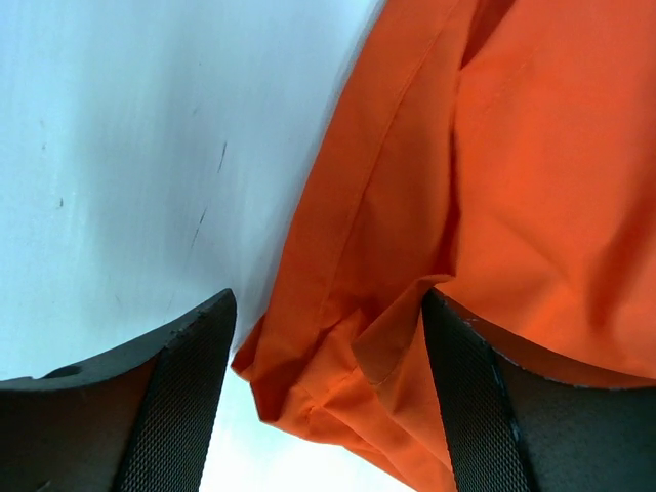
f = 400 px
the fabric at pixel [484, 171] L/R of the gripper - Right.
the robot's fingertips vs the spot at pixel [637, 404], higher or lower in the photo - Higher.
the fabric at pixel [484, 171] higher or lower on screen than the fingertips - Higher.
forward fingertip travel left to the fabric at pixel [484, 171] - 0.029 m.
